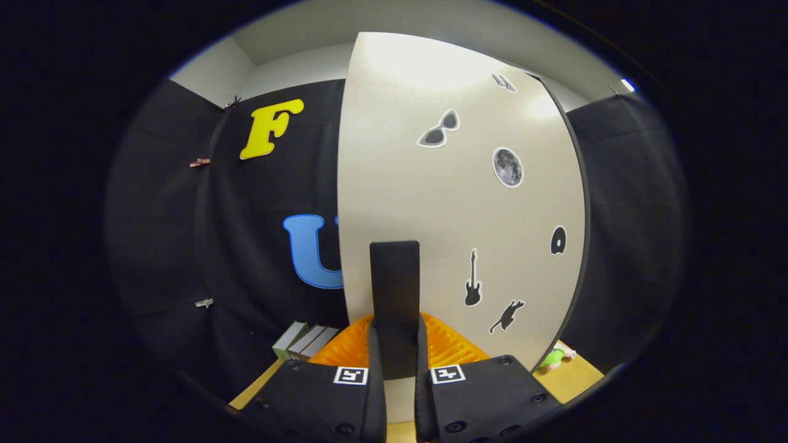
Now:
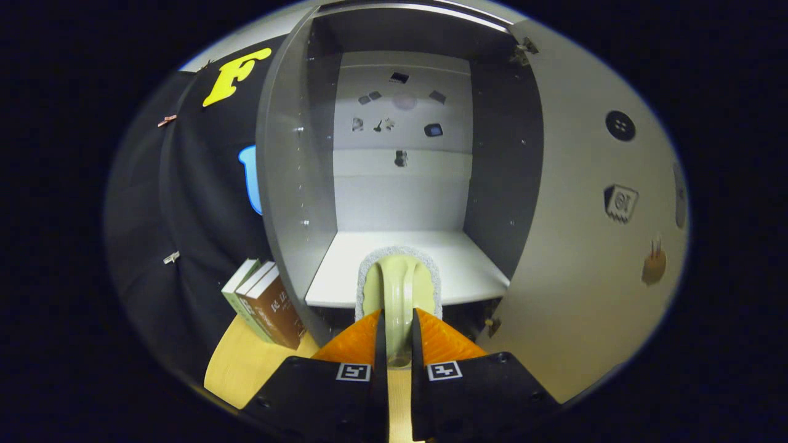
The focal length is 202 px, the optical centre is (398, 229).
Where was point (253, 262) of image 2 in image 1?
[302, 324]
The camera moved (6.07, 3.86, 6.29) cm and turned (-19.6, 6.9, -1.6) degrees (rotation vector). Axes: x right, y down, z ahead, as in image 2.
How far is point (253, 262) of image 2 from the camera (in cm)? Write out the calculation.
In image 1: (302, 324)
Lens distortion: too large to triangulate
Estimated depth ~ 42.5 cm
